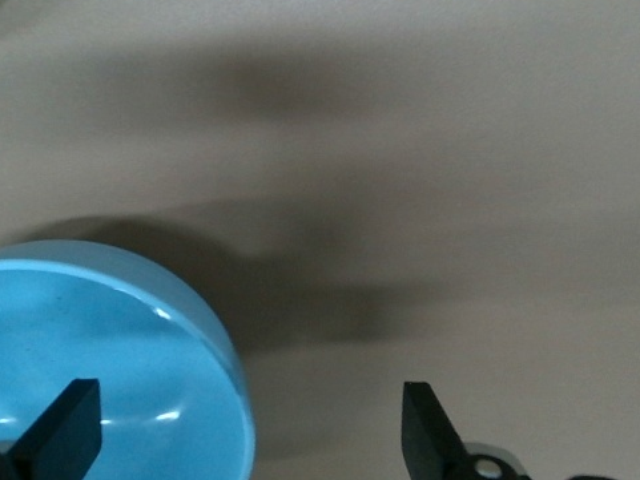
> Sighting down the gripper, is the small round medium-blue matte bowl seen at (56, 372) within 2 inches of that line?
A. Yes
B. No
B
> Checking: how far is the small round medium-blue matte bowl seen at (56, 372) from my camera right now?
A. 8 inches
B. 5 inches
A
